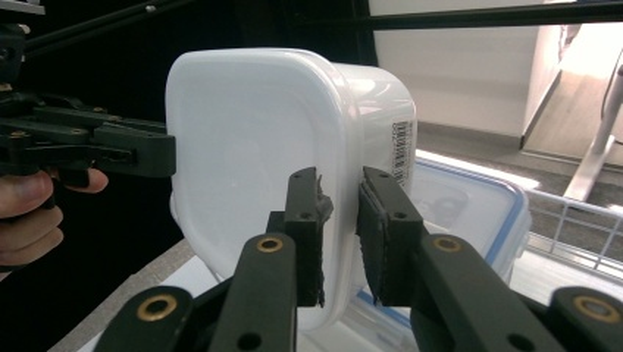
1. Distance, the point at (203, 160) to the point at (162, 49) (cm)? Digits only.
102.6
2. Which one is more distant from the lens: the point at (162, 49) or the point at (203, 160)?
point at (162, 49)
3. Which object has the greater depth, the point at (293, 167) or the point at (40, 118)?
point at (40, 118)
4. Camera distance of the point at (454, 203) (cm)? Digits only.
20.0
5. Which of the point at (501, 245) and the point at (115, 22) is at the front, depth-wise?
point at (501, 245)
